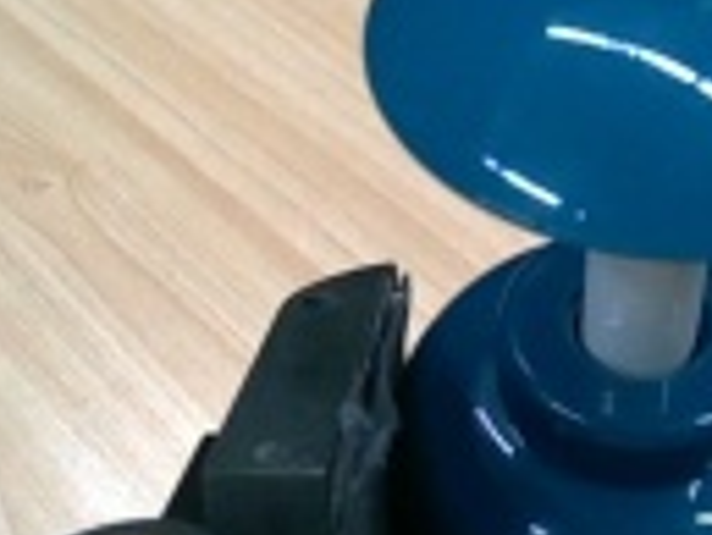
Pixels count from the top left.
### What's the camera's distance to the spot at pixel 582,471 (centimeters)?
7.5cm.

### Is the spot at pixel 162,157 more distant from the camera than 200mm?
Yes.

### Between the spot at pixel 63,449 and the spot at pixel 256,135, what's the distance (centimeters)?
12.2cm.

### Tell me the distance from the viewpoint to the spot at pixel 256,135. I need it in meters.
0.393m.

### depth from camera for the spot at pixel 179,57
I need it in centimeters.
41.9cm.

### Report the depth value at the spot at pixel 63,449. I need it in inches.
12.7in.

